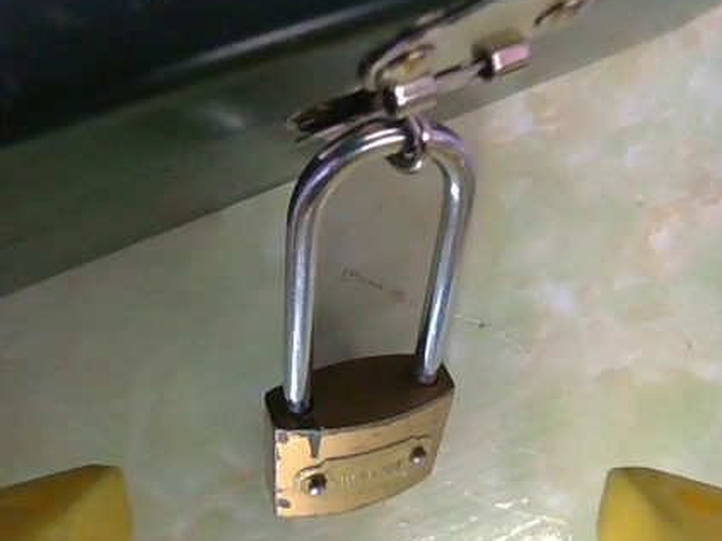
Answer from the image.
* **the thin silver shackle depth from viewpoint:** 73 mm
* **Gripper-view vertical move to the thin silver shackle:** up
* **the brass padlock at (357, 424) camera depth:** 101 mm
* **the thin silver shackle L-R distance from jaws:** 2 mm to the right
